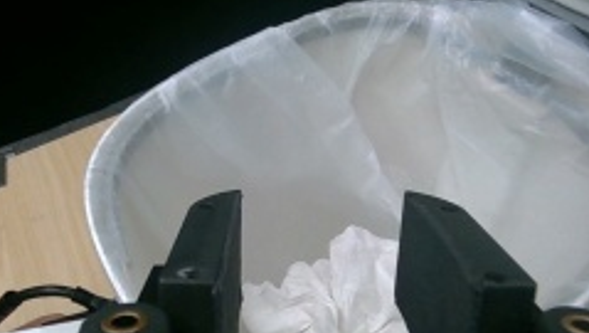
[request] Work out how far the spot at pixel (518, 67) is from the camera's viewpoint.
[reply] It's 24 cm away.
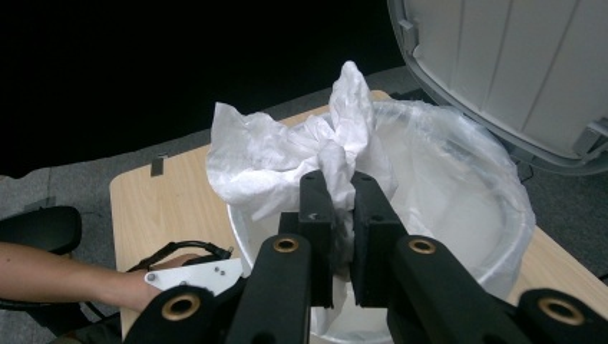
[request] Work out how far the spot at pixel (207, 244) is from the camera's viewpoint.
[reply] It's 33 cm away.
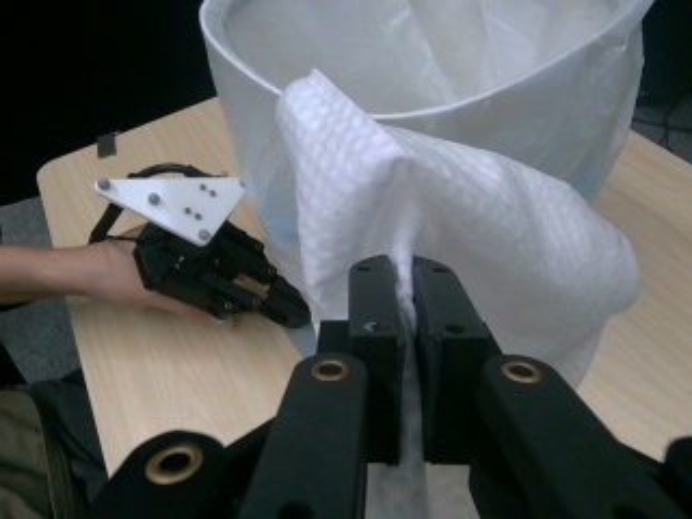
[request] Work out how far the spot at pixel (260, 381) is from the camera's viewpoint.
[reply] It's 37 cm away.
